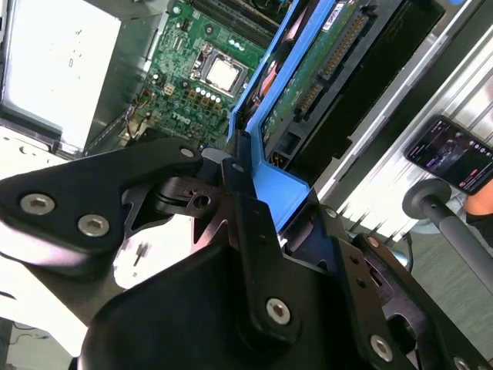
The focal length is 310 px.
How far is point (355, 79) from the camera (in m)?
0.11
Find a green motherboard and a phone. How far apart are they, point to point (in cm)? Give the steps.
Green motherboard: at (204, 65), depth ≈ 39.0 cm
Phone: at (444, 149), depth ≈ 46.7 cm
Gap across the image ≈ 37.3 cm
Depth gap = 46.7 - 39.0 = 7.7 cm
Total distance = sqrt(gap across the image^2 + depth gap^2) = sqrt(37.3^2 + 7.7^2) = 38.1 cm
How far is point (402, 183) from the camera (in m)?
0.51
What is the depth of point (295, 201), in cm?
13.1
